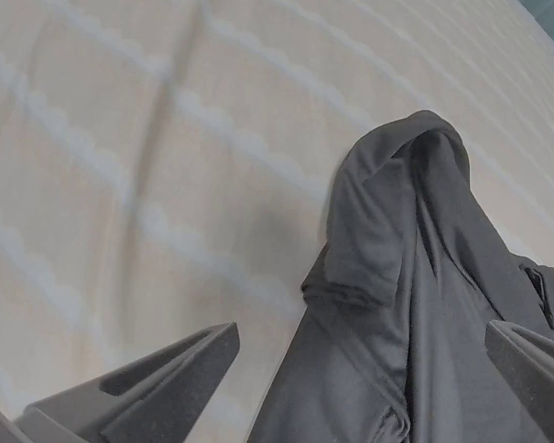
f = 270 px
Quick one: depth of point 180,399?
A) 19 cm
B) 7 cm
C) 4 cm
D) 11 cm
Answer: B)
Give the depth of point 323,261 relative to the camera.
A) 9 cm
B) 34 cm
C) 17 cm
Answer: C)
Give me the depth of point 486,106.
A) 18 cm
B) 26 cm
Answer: B)
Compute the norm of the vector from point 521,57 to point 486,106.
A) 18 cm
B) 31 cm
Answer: B)
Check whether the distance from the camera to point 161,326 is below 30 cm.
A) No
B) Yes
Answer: B)
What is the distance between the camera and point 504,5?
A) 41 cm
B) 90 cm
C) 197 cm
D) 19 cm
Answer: A)
